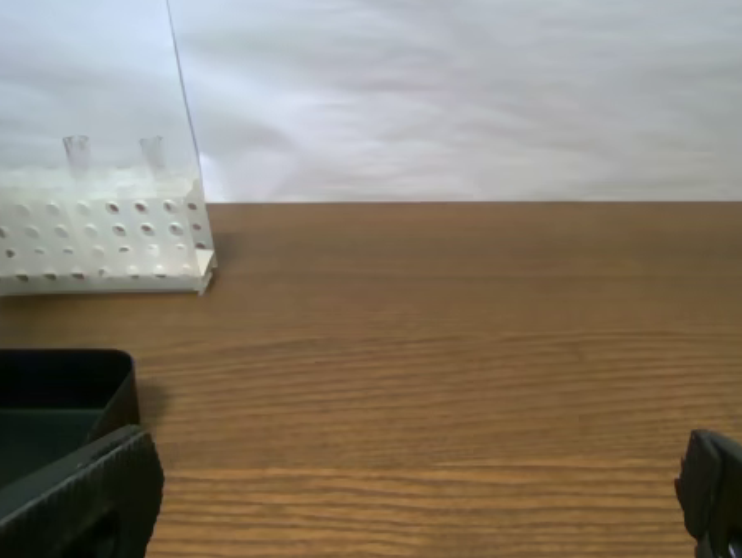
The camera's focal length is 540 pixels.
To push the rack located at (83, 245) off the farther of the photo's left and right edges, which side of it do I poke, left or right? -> Left
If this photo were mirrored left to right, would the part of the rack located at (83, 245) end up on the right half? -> Yes
